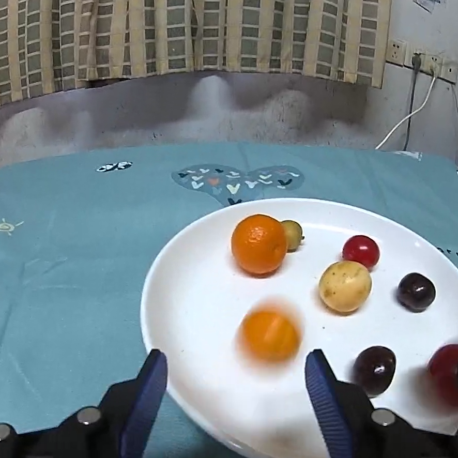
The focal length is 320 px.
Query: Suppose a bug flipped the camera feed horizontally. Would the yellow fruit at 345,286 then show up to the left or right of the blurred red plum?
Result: Right.
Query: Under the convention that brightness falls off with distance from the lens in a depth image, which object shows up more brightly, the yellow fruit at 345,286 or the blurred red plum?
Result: The blurred red plum.
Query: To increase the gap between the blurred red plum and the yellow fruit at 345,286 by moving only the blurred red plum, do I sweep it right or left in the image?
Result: Right.
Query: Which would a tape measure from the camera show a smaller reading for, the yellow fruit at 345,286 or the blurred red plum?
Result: The blurred red plum.
